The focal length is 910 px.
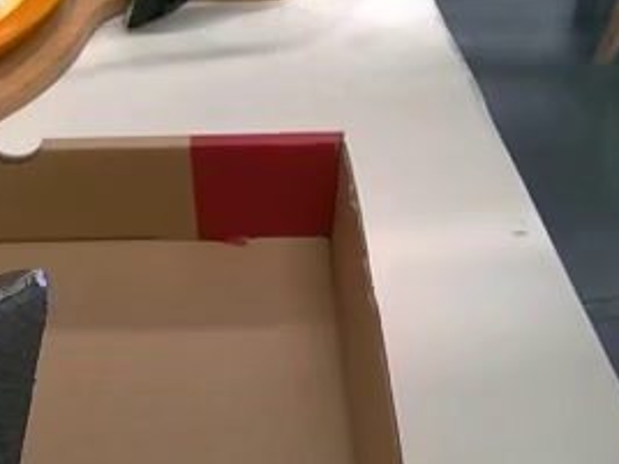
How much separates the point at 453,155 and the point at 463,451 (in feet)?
0.43

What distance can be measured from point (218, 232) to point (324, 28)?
139 millimetres

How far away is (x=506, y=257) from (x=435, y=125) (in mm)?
73

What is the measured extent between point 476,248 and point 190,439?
126 millimetres

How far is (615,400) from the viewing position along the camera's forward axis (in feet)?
0.95

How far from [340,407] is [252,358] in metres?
0.03

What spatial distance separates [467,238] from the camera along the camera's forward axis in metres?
0.33

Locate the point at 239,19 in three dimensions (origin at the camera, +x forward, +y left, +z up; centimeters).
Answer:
(42.0, 3.3, 9.9)

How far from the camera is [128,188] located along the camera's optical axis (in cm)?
30.3

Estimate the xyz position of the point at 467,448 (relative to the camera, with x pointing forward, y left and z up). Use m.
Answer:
(0.276, -0.047, -0.065)

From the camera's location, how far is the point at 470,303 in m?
0.31

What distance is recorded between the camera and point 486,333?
1.001ft

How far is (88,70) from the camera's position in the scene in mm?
392

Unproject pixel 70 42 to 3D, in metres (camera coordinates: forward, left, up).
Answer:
(0.392, 0.104, 0.083)

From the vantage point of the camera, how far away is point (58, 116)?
14.64 inches

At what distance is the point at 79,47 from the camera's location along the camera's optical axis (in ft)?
1.30

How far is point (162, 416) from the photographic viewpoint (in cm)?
27.6
